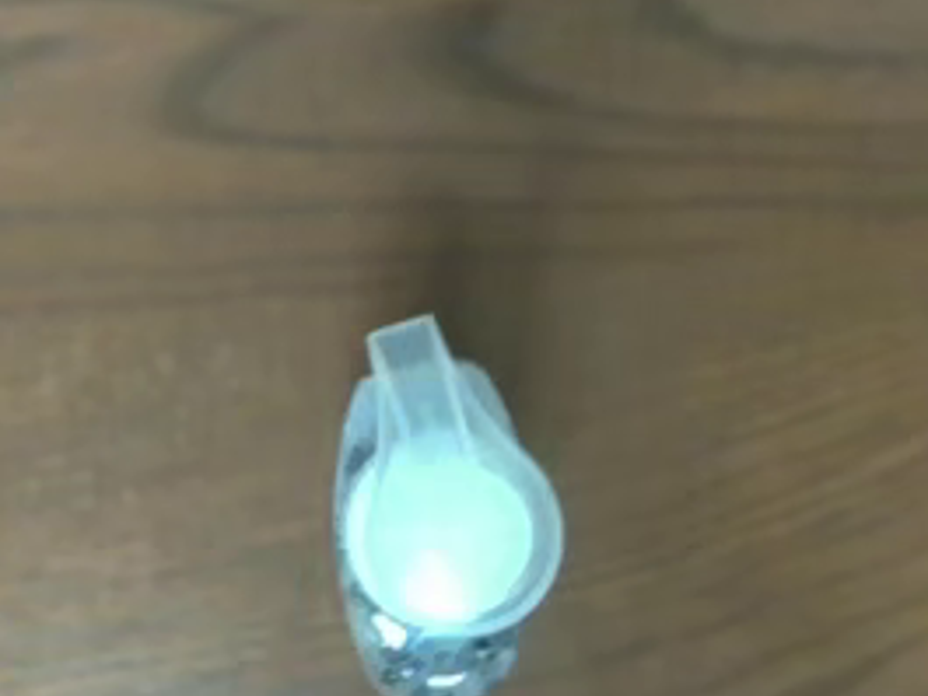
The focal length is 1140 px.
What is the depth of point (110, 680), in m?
0.341
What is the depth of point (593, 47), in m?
0.397
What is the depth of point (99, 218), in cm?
36.7
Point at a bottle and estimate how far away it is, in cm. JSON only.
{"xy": [449, 515], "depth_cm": 22.9}
